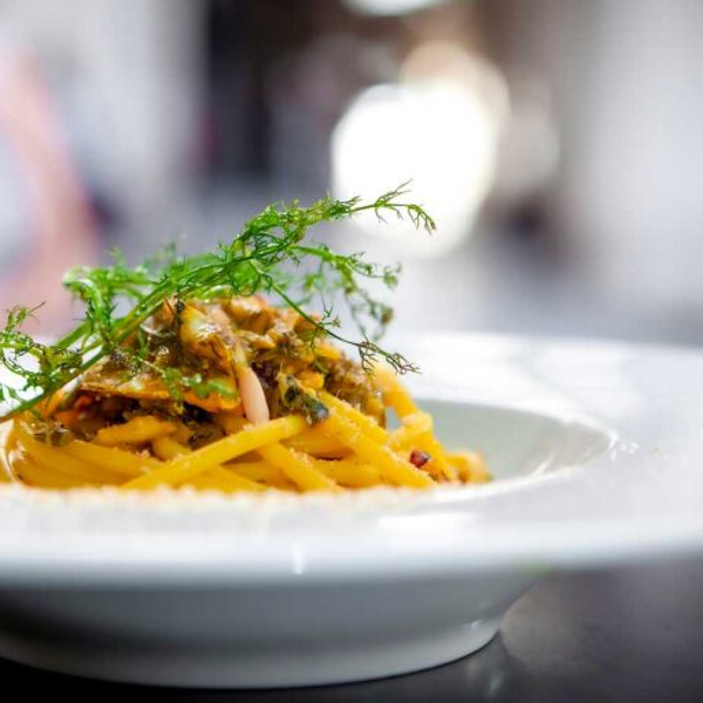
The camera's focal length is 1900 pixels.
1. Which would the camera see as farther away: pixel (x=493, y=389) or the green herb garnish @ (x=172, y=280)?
Pixel (x=493, y=389) lies farther out.
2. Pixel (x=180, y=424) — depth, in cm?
Maybe 44.3 centimetres.
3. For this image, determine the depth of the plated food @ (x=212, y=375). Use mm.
Estimated at 437 millimetres.
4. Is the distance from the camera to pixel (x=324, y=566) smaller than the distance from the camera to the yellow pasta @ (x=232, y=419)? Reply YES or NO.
YES
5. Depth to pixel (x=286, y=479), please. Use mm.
It's roughly 443 millimetres from the lens.
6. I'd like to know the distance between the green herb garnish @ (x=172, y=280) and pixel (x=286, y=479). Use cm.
Around 5.4 centimetres, point to point.
